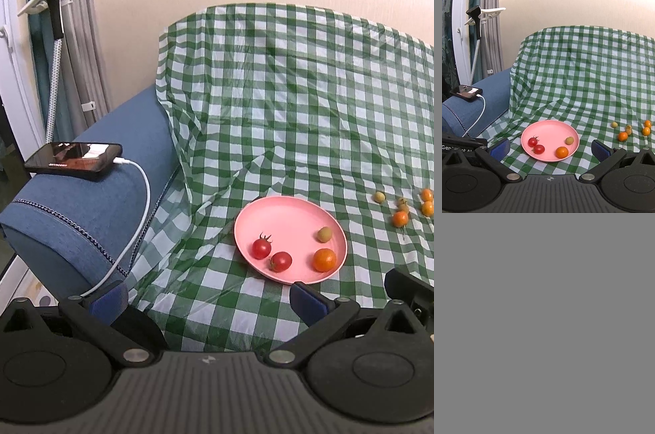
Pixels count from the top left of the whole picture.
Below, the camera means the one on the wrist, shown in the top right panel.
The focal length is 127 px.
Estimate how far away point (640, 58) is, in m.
0.572
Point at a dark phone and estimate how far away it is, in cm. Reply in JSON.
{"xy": [466, 91], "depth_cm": 41.1}
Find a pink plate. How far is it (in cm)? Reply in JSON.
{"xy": [550, 129], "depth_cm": 49.6}
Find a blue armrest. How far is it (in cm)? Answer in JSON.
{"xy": [472, 105], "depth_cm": 38.6}
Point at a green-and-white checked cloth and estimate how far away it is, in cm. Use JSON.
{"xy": [594, 78], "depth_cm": 65.7}
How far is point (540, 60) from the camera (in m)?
0.733
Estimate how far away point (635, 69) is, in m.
0.588
